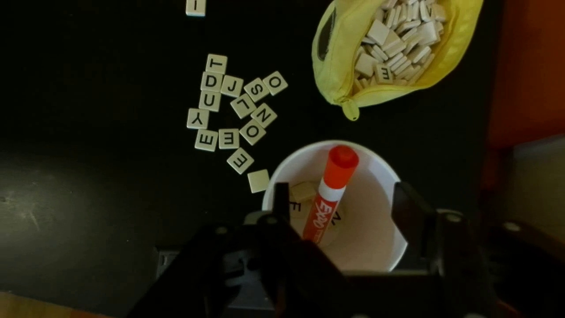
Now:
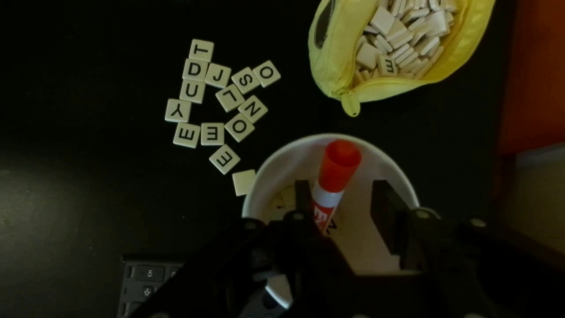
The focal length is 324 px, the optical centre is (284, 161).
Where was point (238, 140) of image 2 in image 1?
[252, 144]
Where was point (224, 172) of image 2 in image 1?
[240, 172]
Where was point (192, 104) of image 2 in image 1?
[210, 112]
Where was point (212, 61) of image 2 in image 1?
[226, 73]
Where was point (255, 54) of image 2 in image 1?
[264, 65]
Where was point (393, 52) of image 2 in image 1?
[389, 60]
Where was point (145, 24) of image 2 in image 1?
[165, 41]
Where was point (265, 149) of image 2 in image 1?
[276, 151]
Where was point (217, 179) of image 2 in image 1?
[234, 178]
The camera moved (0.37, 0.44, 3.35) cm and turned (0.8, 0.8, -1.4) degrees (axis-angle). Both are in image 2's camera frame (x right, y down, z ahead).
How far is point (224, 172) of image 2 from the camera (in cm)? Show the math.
Same point in image 1: (240, 172)
Lens distortion: small
Corrected for the turn = (240, 172) rotated by (-0.8, -0.8, 1.4) degrees = (235, 175)
Shift in x = 235 − 224 = 11 px
Pixels from centre = 235 − 284 = -49 px
Depth = (focal length × move right − pixels from centre × move ahead) ÷ shift = (324 × 0.37 − (-49) × 3.35) ÷ 11 = (119.88 − (-164.15)) ÷ 11 = 284.03 ÷ 11 = 25.8 cm
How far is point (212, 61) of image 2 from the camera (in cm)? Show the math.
Same point in image 1: (226, 73)
Lens distortion: small
Corrected for the turn = (226, 73) rotated by (-0.8, -0.8, 1.4) degrees = (224, 76)
Shift in y = 76 − 61 = 15 px
Pixels from centre = 76 − 161 = -85 px
Depth = (focal length × move down − pixels from centre × move ahead) ÷ shift = (324 × 0.44 − (-85) × 3.35) ÷ 15 = (142.56 − (-284.75)) ÷ 15 = 427.31 ÷ 15 = 28.5 cm
